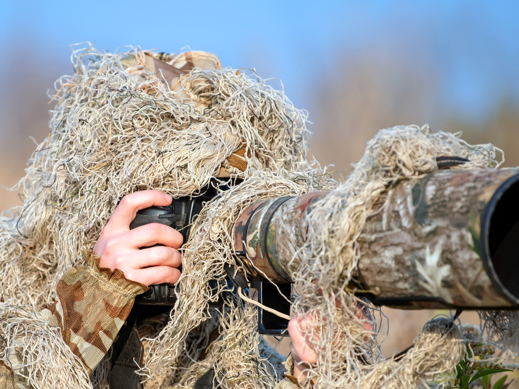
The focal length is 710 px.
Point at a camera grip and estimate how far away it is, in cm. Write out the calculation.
Pixel: (164, 288)
Opposite edges: (153, 206), (158, 305)
Span in the image = sqrt((158 - 153)^2 + (305 - 206)^2) = 99 px
Actual span ≈ 10.3 cm
Distance = focal length * actual span / span in the image = 710 * 10.3 / 99 = 73.9 cm
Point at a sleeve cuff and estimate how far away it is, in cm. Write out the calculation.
Pixel: (114, 277)
Opposite edges: (85, 258), (140, 293)
Span in the image = sqrt((140 - 85)^2 + (293 - 258)^2) = 65 px
Actual span ≈ 6.7 cm
Distance = focal length * actual span / span in the image = 710 * 6.7 / 65 = 73.2 cm
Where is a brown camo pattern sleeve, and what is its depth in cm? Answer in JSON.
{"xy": [78, 328], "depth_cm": 72.6}
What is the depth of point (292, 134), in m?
0.81
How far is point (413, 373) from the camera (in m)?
0.58
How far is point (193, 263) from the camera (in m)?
0.70
